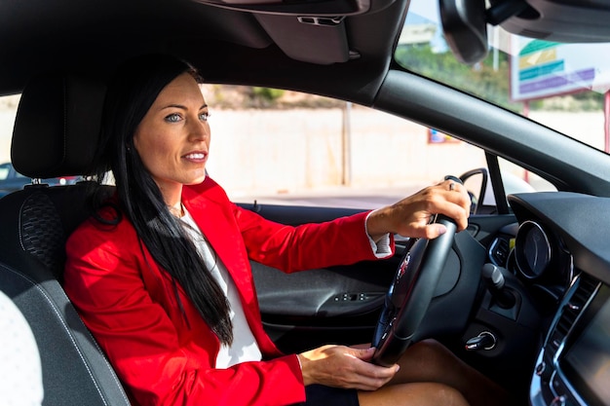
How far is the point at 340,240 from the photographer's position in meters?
1.76

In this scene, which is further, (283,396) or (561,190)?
(561,190)

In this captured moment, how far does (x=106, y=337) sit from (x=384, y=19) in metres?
0.94

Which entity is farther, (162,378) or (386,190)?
(386,190)

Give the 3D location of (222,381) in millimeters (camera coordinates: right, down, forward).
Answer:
(-181, 393, 1398)

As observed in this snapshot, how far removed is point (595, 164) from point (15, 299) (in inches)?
57.9

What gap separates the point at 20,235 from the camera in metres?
1.50

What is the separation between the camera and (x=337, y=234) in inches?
69.6

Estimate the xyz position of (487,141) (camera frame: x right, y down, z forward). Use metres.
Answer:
(0.50, -0.17, 1.74)

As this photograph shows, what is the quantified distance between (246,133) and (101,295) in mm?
14084

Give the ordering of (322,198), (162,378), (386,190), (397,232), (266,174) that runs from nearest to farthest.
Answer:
(162,378), (397,232), (322,198), (386,190), (266,174)

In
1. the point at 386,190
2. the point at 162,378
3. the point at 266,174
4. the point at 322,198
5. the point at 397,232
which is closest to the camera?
the point at 162,378

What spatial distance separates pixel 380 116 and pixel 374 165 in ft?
3.78

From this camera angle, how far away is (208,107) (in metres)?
1.72

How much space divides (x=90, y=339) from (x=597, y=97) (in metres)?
1.43

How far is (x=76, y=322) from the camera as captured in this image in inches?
54.7

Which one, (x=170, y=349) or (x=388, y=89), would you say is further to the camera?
(x=388, y=89)

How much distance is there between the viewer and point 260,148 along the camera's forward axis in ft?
49.9

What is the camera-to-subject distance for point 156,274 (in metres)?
1.50

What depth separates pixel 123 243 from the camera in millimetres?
1481

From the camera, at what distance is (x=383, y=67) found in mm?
1769

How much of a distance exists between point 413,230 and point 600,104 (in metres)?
0.69

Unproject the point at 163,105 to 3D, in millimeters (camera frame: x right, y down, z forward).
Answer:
(-352, -242, 1576)
